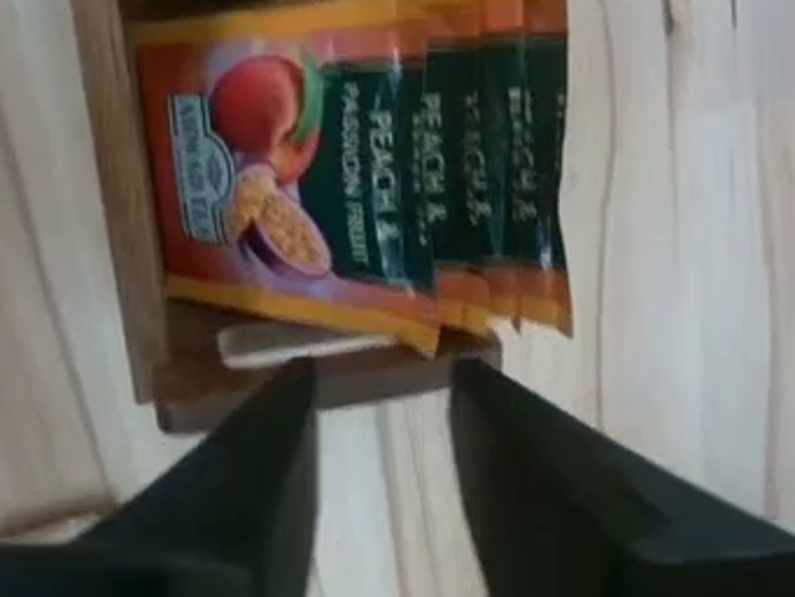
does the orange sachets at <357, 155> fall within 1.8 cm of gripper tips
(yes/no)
No

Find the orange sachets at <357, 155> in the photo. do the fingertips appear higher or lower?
Lower

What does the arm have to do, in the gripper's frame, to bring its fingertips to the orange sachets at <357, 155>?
Left: 0.3 cm, up: 2.5 cm, forward: 3.5 cm

